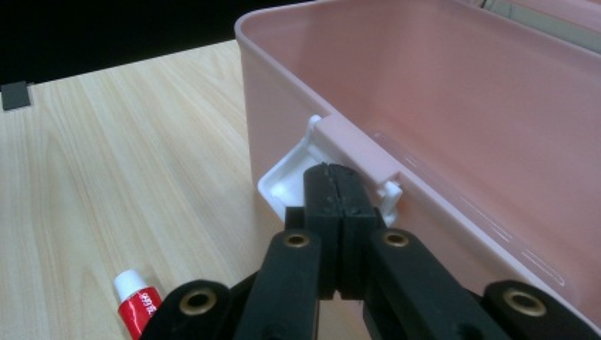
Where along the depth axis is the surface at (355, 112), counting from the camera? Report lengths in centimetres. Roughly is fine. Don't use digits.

Twenty-nine centimetres

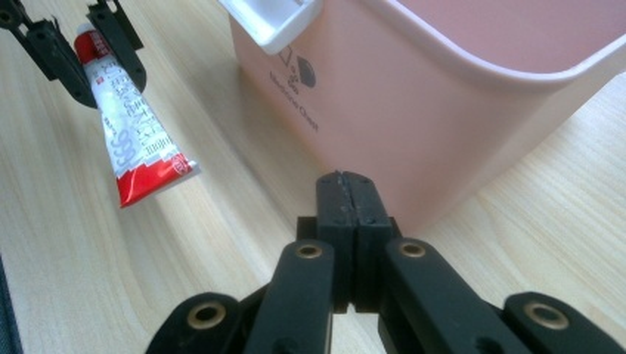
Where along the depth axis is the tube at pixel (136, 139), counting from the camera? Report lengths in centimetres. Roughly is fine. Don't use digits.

Fourteen centimetres

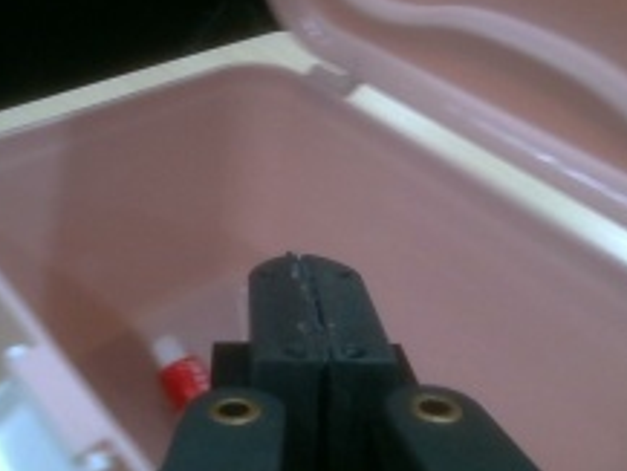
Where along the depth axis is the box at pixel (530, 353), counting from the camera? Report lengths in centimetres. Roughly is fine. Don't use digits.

Twenty-four centimetres

